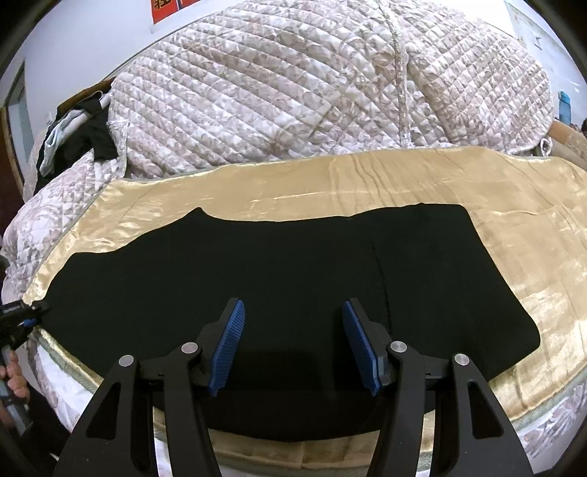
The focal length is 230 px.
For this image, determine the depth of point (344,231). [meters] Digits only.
0.190

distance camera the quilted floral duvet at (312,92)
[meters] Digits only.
0.385

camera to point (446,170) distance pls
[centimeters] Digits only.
28.4

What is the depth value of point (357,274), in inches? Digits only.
6.0

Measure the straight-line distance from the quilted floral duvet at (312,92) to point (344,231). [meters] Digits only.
0.362

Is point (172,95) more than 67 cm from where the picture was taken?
no

